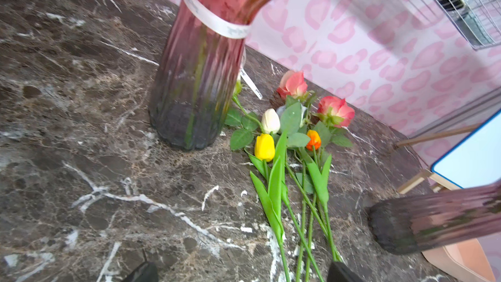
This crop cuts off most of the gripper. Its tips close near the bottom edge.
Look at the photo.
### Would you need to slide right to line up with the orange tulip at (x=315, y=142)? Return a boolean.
true

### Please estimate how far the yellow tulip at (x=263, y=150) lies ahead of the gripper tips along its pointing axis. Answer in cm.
22.0

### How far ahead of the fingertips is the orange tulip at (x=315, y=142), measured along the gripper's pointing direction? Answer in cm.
28.6

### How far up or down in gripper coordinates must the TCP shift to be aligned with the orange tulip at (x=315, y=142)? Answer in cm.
4.1 down

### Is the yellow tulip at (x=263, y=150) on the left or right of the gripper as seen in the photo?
right

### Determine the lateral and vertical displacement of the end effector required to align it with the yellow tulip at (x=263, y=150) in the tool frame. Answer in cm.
3.5 right, 2.9 down

